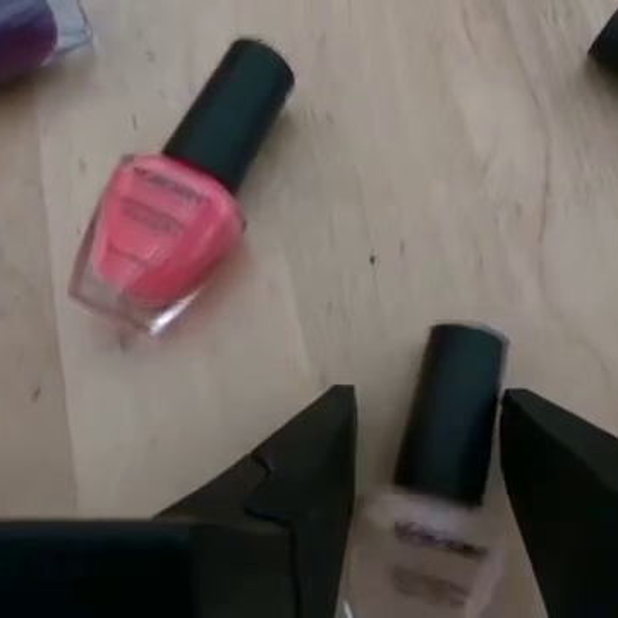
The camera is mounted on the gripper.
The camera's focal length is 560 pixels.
<question>Suppose the picture is drawn on a screen starting at its top row. Which shows up first, the pink-red bottle @ (167, 225) or the dark cap @ (442, 471)?</question>
<answer>The pink-red bottle</answer>
<question>Does nudging the pink-red bottle @ (167, 225) on its left side, as the camera sees it, move it farther or closer, relative to the dark cap @ (442, 471)?</question>
<answer>Closer</answer>
<question>In the camera image, the dark cap @ (442, 471) is absent from which side of the pink-red bottle @ (167, 225): left or right?</question>
<answer>Left</answer>
